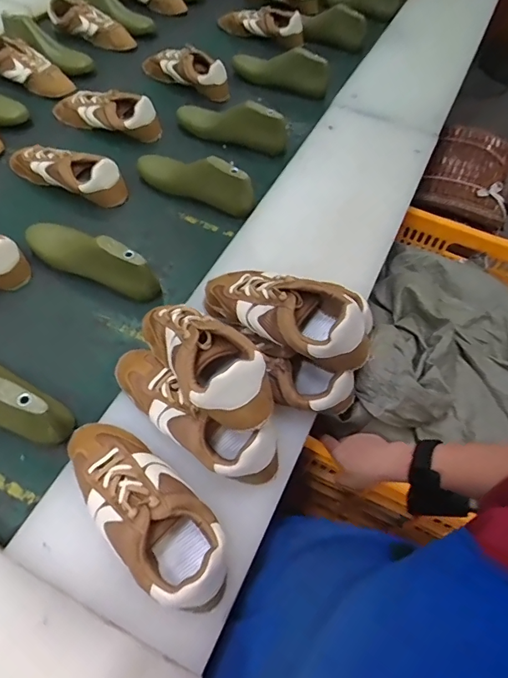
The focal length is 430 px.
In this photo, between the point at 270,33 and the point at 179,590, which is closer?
the point at 179,590

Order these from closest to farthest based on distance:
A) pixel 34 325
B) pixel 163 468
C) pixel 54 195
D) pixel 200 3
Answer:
1. pixel 163 468
2. pixel 34 325
3. pixel 54 195
4. pixel 200 3

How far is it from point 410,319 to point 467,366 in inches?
4.84

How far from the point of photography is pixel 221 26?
1271mm

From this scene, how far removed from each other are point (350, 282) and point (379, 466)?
0.712 metres

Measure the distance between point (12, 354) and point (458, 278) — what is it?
0.814 metres

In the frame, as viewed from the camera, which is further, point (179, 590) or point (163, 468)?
point (163, 468)

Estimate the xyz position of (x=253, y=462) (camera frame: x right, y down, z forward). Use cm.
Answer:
(-0.1, 13.3, 46.8)

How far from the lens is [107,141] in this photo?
0.919 meters

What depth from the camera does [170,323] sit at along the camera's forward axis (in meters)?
0.526

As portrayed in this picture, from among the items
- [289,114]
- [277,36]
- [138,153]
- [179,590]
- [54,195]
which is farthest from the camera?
[277,36]

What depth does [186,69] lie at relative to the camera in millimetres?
1001

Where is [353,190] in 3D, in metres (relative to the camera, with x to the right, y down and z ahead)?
(0.227, -0.338, 0.988)

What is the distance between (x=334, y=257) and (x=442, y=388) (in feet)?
1.856

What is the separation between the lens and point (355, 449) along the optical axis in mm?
590

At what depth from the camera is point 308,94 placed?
42.14 inches

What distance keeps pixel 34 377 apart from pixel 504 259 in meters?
0.957

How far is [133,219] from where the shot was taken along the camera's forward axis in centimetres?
82.8

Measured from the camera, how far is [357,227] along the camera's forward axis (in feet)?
3.453

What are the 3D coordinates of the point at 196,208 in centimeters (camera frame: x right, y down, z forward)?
(-10.8, -24.5, 81.5)

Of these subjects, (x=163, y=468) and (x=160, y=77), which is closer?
(x=163, y=468)

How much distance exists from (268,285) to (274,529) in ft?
1.034

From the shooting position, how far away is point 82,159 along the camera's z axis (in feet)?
2.579
